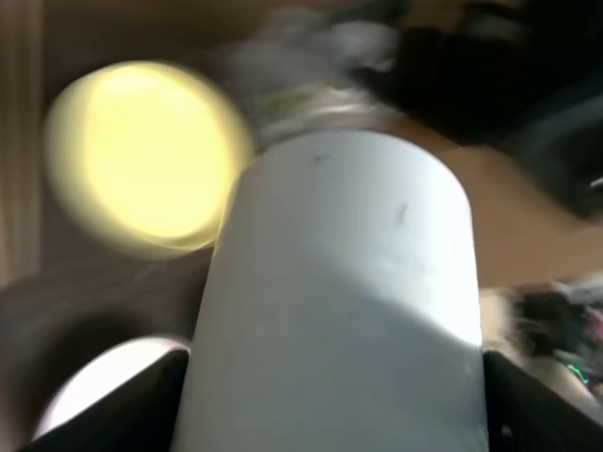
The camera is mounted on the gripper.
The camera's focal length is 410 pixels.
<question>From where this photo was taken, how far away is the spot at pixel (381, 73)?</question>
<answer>Around 21.4 cm.</answer>
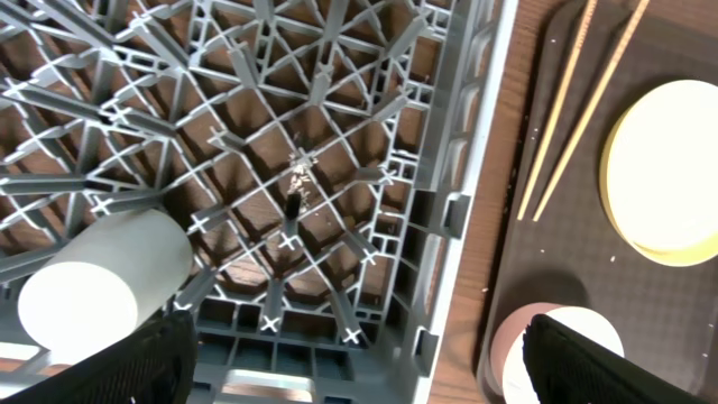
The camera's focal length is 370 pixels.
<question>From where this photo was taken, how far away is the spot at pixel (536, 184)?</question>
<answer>Around 35.2 cm.</answer>
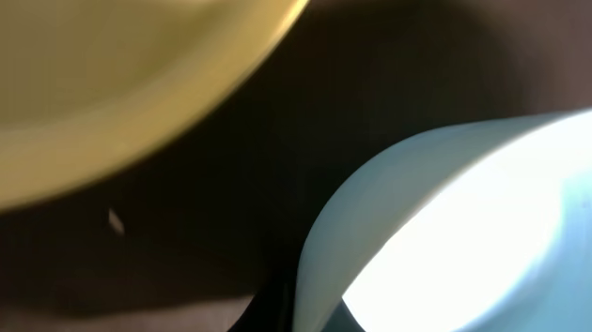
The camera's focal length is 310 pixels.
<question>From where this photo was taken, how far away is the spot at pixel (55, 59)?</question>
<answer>Around 7.4 cm.</answer>
